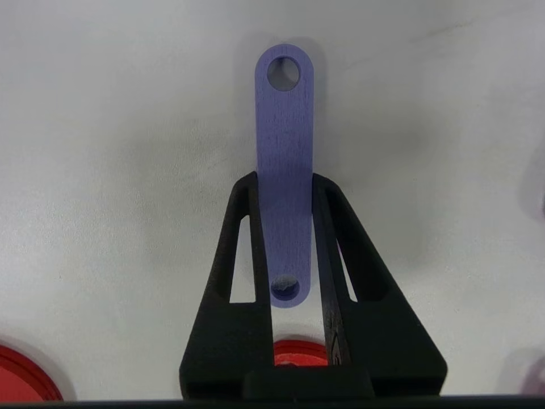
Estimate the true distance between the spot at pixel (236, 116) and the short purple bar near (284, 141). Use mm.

About 21 millimeters apart.

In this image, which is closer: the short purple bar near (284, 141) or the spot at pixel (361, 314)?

The nearer one is the spot at pixel (361, 314).

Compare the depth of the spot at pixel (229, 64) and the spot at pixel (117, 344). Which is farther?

Looks like the spot at pixel (117, 344).

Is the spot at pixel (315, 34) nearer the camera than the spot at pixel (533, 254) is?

Yes.

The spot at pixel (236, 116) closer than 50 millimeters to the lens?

No.

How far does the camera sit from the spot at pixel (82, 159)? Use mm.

Around 122 millimeters.

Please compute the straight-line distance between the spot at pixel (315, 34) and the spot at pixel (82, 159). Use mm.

They're about 87 millimeters apart.

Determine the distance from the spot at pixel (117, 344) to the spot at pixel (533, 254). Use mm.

Around 160 millimeters, point to point.

